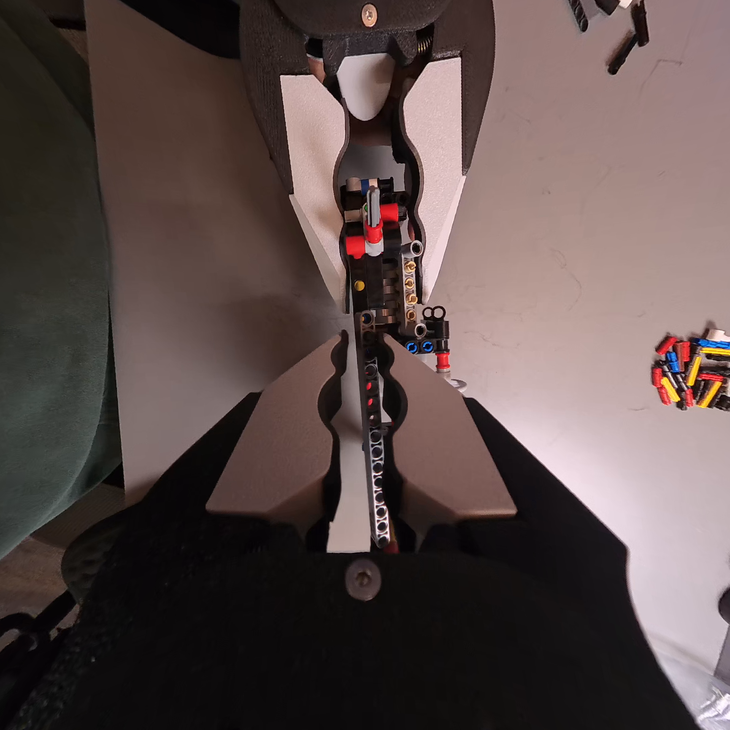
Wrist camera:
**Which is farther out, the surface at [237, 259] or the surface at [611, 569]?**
The surface at [237, 259].

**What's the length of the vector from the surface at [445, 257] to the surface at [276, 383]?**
Roughly 19 cm in a straight line.

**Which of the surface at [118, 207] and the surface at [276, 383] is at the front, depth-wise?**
The surface at [276, 383], it seems.

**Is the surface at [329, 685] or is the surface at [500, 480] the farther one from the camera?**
The surface at [500, 480] sits farther back.

